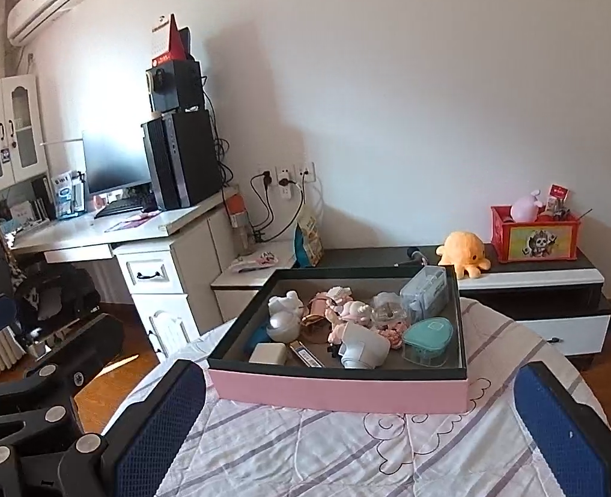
Could you estimate how far the point at 461,249 is from the camera? Report lengths in cm. No need to be exact. Spell it out.
=> one hundred nineteen centimetres
Quick one: depth of the point at 300,167? Report lengths in cm. No need to be exact. Spell it out.
=> one hundred fifty-five centimetres
Distance of the point at 552,56 from the lens? Report lengths in cm. No need to be exact. Spell it out.
=> one hundred eight centimetres
